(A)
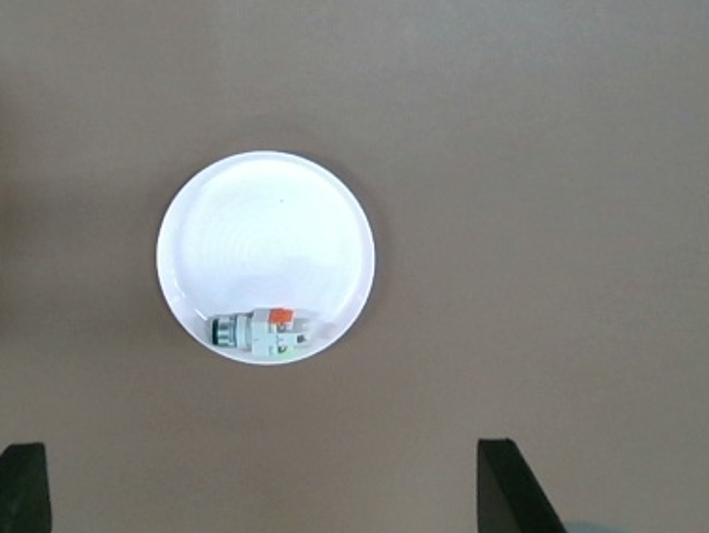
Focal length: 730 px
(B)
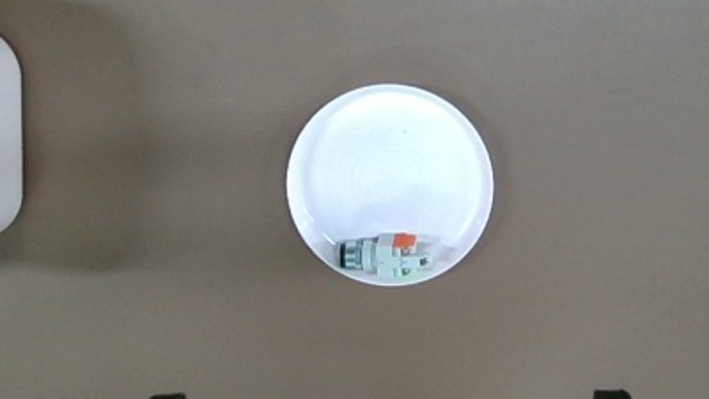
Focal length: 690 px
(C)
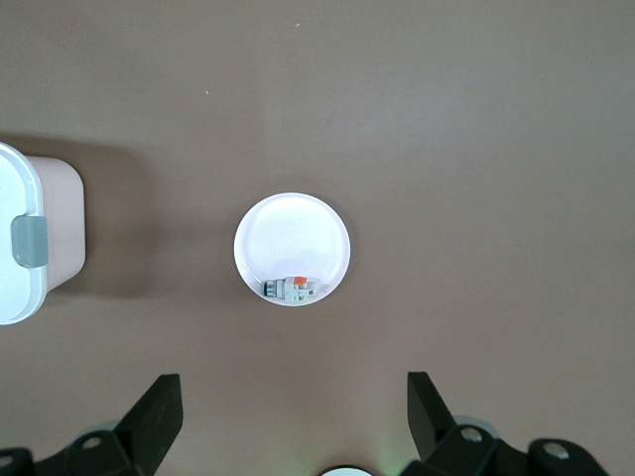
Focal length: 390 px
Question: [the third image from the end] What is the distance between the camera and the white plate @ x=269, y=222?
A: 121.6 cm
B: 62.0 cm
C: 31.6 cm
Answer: B

